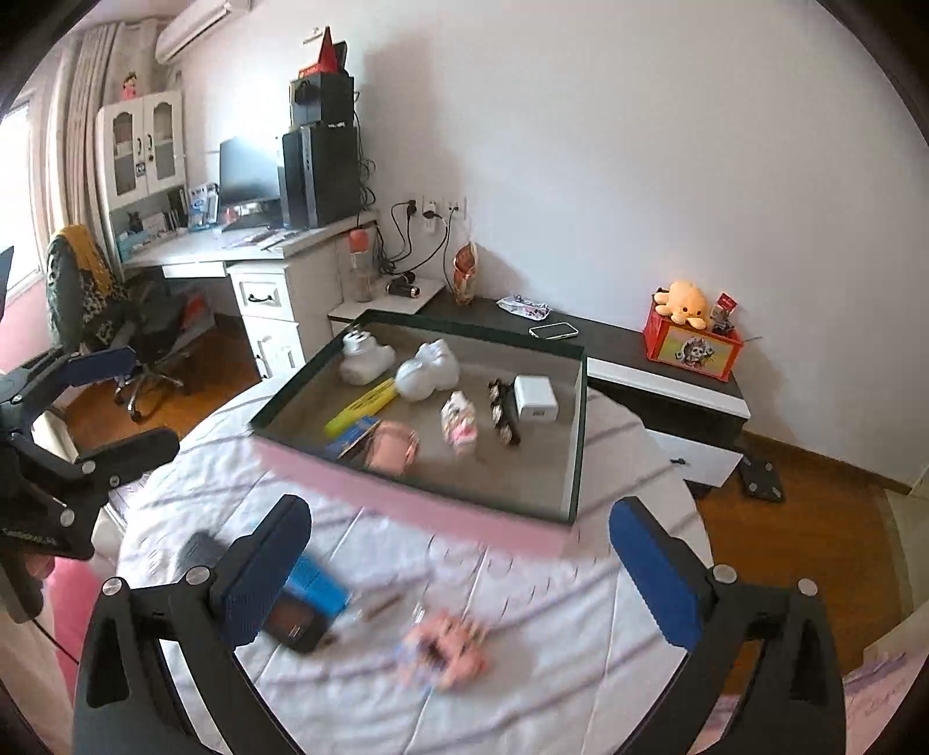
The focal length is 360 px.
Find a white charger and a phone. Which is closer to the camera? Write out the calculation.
White charger: pixel (537, 405), depth: about 35.6 cm
Phone: pixel (566, 329), depth: about 118.2 cm
Comparison: 35.6 < 118.2
Closer to the camera: white charger
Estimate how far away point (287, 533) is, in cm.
9.0
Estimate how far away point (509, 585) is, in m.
0.234
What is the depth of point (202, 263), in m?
1.006
